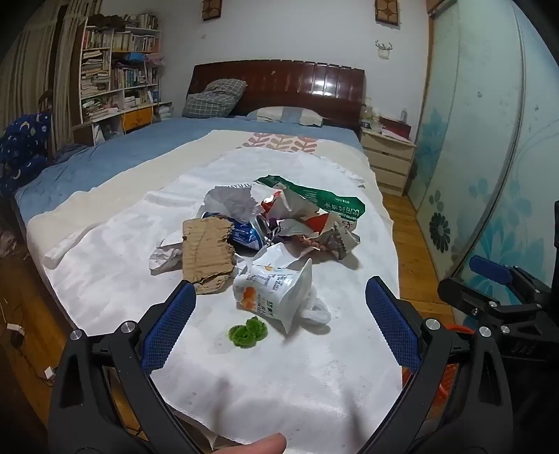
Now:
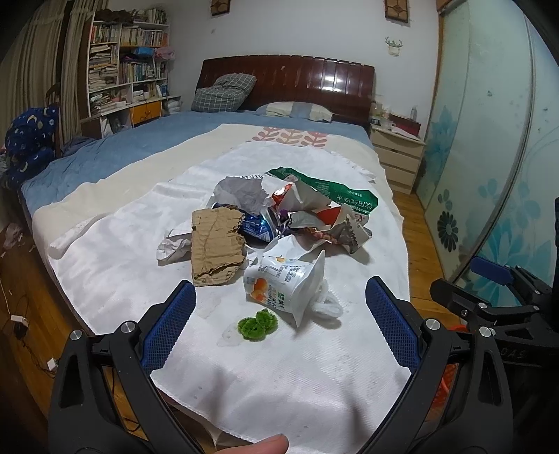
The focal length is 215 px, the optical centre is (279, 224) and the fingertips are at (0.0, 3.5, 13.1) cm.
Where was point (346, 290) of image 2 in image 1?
[335, 296]
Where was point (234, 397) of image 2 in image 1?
[226, 402]
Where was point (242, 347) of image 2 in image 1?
[233, 354]
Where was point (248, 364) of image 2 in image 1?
[239, 370]
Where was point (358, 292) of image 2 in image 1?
[347, 297]
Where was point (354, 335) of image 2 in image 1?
[342, 340]
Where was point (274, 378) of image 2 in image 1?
[264, 384]
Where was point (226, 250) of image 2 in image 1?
[216, 260]
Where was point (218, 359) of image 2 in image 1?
[210, 366]
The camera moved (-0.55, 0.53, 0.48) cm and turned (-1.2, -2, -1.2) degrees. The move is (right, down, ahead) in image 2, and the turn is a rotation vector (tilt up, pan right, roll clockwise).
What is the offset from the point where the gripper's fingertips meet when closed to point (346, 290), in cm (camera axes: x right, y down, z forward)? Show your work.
Match in image 1: (335, 296)
Lens distortion: small
Without the rotation = (335, 296) rotated by (1.2, 2, 1.2) degrees = (341, 293)
Shift in x = 341 - 346 = -5 px, too small to triangulate
Estimated depth ~ 23.6 cm
Right of the camera ~ 7.9 cm
Down from the camera ~ 7.8 cm
Offset = (right, down, depth) - fingertips = (7.9, 7.8, 23.6) - (0.0, 3.5, 13.1) = (7.9, 4.3, 10.5) cm
Between the fingers? no
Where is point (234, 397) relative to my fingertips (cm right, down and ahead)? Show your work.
Match in image 1: (226, 402)
Lens distortion: too large to triangulate
Estimated depth ~ 12.4 cm
Right of the camera ~ -3.5 cm
Down from the camera ~ 13.5 cm
Offset = (right, down, depth) - fingertips = (-3.5, 13.5, 12.4) - (0.0, 3.5, 13.1) = (-3.5, 10.0, -0.7) cm
Between the fingers? no
